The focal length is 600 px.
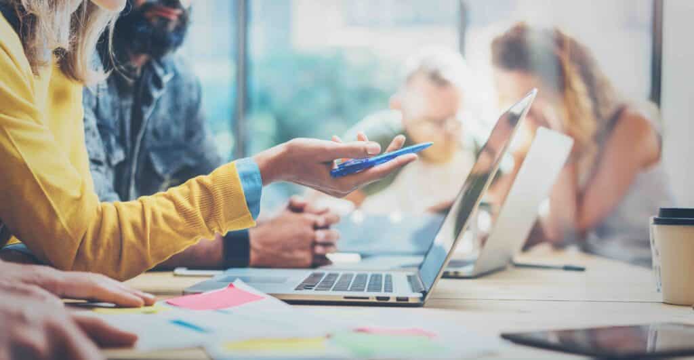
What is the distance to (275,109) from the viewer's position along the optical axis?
3.68 meters

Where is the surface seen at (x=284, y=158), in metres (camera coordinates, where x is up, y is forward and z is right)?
(0.04, 0.99, -0.10)

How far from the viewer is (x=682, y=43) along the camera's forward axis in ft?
6.05

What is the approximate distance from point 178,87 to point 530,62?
1524 mm

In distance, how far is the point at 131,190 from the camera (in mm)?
1687

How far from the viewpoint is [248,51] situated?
141 inches

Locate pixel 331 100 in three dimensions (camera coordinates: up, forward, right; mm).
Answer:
(495, 3697, -94)

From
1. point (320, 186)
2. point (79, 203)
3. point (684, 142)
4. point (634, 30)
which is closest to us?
point (79, 203)

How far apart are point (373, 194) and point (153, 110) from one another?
1.51 metres

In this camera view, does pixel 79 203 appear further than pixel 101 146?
No

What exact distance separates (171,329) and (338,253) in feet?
3.22

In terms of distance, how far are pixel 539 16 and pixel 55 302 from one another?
2.82 m

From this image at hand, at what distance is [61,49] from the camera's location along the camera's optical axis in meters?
1.06

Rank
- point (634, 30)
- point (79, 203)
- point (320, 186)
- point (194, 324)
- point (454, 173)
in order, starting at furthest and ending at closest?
point (454, 173), point (634, 30), point (320, 186), point (79, 203), point (194, 324)

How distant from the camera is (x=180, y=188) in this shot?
0.95 metres

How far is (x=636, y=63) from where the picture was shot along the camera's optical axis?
2330 millimetres

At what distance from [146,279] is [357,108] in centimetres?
259

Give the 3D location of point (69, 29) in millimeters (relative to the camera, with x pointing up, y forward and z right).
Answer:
(269, 1067, -496)

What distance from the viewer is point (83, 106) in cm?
132

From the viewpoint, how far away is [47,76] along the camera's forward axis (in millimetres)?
974

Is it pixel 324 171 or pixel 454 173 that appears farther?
pixel 454 173

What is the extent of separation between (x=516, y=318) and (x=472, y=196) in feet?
0.68

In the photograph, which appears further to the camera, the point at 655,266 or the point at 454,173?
the point at 454,173
